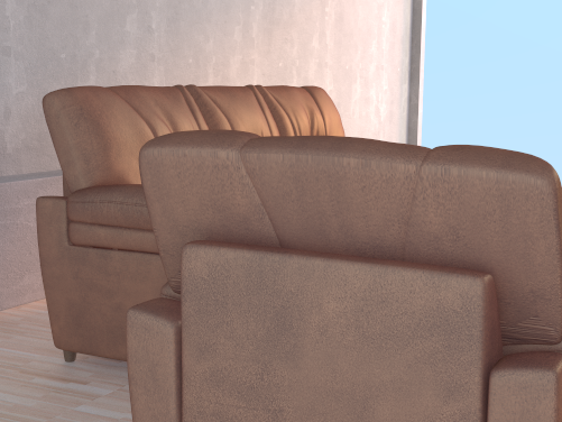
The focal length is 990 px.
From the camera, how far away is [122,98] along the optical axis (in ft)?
12.0

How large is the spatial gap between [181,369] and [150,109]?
72.5 inches

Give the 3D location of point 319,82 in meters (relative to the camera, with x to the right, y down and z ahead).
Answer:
(0.27, -0.92, 7.08)

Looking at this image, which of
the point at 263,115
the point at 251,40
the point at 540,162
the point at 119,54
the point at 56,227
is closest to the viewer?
the point at 540,162

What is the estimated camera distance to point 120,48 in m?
5.09

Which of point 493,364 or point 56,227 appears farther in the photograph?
point 56,227

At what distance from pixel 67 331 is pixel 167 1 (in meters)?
2.42

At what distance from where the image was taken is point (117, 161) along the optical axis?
3.48 metres

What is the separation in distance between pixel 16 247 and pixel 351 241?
9.09 ft

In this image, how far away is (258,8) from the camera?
6.24 m

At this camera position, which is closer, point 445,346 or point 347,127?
point 445,346

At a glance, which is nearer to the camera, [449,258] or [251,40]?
[449,258]

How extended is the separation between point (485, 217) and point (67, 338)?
2169 millimetres

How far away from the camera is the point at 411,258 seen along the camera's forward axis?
5.99ft

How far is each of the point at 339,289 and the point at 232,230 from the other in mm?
279

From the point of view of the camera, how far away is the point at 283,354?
1898mm

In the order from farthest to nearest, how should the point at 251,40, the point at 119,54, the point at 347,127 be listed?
the point at 347,127, the point at 251,40, the point at 119,54

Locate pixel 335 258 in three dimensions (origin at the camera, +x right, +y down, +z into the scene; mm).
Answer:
(101, 87, 1827)

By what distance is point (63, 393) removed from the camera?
327cm

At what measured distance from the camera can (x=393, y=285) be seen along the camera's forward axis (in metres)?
1.77

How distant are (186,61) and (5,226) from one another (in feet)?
5.65

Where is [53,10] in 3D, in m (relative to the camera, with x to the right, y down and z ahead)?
(-1.04, -0.92, 4.63)

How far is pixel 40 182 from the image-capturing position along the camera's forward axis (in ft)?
14.5
